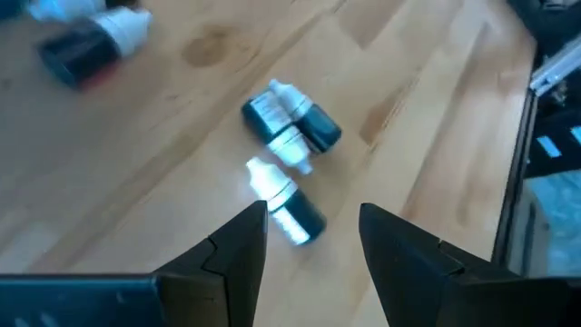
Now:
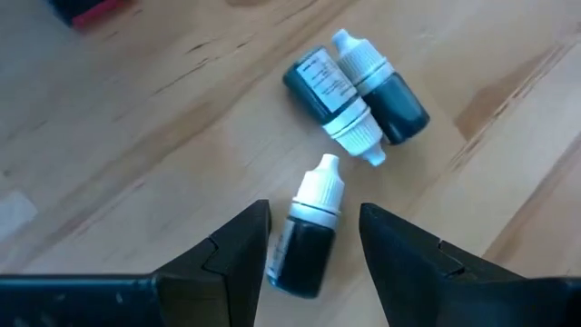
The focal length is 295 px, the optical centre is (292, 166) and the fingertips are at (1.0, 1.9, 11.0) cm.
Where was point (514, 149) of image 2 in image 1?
[400, 147]
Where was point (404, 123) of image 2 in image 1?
[327, 136]
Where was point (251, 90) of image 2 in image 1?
[217, 125]
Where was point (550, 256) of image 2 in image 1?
[437, 217]
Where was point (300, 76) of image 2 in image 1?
[253, 108]
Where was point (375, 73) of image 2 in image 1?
[301, 105]
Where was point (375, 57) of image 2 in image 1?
[299, 95]
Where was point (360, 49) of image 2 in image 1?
[288, 91]
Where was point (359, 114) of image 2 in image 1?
[294, 133]
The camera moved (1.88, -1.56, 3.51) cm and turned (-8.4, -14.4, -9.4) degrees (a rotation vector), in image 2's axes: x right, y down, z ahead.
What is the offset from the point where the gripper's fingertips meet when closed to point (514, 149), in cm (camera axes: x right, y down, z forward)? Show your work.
Match in image 1: (400, 147)
Lens distortion: small
Without the rotation = (400, 147) rotated by (8.4, 14.4, 9.4) degrees = (503, 125)
Disparity in y = 125 − 149 = -24 px
Pixels from centre = 125 − 166 = -41 px
Depth = (focal length × move down − pixels from centre × move ahead) / disparity = (295 × (-1.56) − (-41) × 3.51) / (-24) = (-460.2 − (-143.91)) / (-24) = -316.29 / (-24) = 13.2 cm
Right of the camera ≈ 10.1 cm
Down from the camera ≈ -0.8 cm
From the fingertips = (right, down, depth) − fingertips = (10.1, -0.8, 13.2) − (1.0, 1.9, 11.0) = (9.1, -2.7, 2.2) cm
Between the fingers? no
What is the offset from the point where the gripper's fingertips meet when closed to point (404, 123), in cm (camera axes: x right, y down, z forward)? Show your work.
Match in image 1: (327, 136)
Lens distortion: small
Without the rotation = (327, 136) rotated by (8.4, 14.4, 9.4) degrees = (417, 101)
Disparity in y = 101 − 123 = -22 px
Pixels from centre = 101 − 166 = -65 px
Depth = (focal length × move down − pixels from centre × move ahead) / disparity = (295 × (-1.56) − (-65) × 3.51) / (-22) = (-460.2 − (-228.15)) / (-22) = -232.05 / (-22) = 10.5 cm
Right of the camera = (x − centre x) × depth / focal length = (404 − 292) × 10.5 / 295 = 4.0 cm
Down from the camera = (y − centre y) × depth / focal length = (123 − 166) × 10.5 / 295 = -1.5 cm
From the fingertips = (right, down, depth) − fingertips = (4.0, -1.5, 10.5) − (1.0, 1.9, 11.0) = (3.0, -3.4, -0.5) cm
Between the fingers? no
